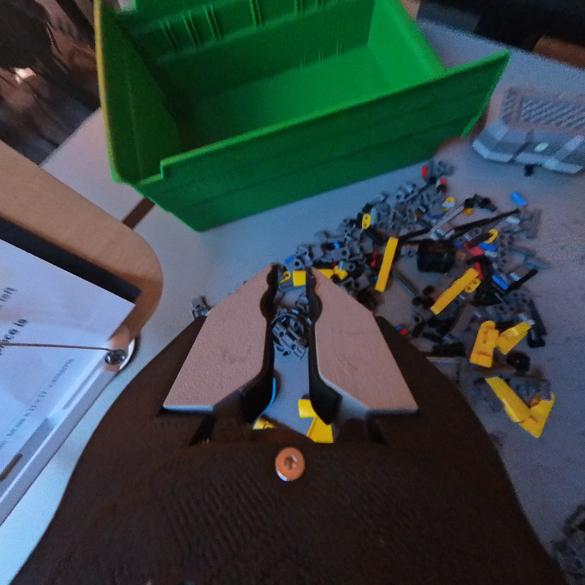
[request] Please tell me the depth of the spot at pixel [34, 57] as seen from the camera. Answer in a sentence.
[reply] The spot at pixel [34, 57] has a depth from the camera of 44.9 inches.
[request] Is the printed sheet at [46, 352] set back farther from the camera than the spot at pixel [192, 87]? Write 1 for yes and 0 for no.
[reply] 0
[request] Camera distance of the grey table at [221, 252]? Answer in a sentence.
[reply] The z-distance from the camera to the grey table at [221, 252] is 10.3 inches.
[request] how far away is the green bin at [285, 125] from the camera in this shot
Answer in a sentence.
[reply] The camera is separated from the green bin at [285, 125] by 6.5 inches.
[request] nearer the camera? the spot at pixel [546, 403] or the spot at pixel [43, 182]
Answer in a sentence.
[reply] Checking the spot at pixel [546, 403] against the spot at pixel [43, 182], the one with less depth is the spot at pixel [43, 182].
